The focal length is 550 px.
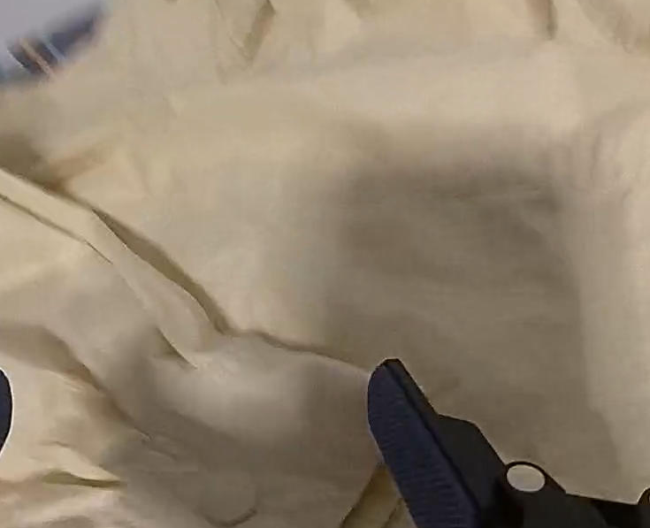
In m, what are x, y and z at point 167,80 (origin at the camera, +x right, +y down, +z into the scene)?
(-0.088, -0.107, 0.293)

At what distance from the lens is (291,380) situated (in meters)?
0.167

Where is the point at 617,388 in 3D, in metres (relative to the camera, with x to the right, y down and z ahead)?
(0.085, 0.035, 0.136)

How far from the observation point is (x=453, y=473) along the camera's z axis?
0.078 metres

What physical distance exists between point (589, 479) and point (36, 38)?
0.520 metres

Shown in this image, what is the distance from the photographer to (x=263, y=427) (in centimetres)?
16.0

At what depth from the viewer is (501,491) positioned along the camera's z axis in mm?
73

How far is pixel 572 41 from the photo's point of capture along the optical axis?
0.172 metres

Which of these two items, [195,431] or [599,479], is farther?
[195,431]

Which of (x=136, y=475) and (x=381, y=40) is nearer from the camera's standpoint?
(x=136, y=475)

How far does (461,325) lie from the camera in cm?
16.6

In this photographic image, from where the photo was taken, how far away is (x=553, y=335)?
0.155 metres

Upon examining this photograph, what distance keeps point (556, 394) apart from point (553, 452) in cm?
1.8

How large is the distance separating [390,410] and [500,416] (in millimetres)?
60

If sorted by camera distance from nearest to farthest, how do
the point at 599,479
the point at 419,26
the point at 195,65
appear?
the point at 599,479 → the point at 419,26 → the point at 195,65

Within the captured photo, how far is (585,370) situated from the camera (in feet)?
0.472

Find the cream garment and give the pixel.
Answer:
(362, 187)

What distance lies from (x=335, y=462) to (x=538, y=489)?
81 mm
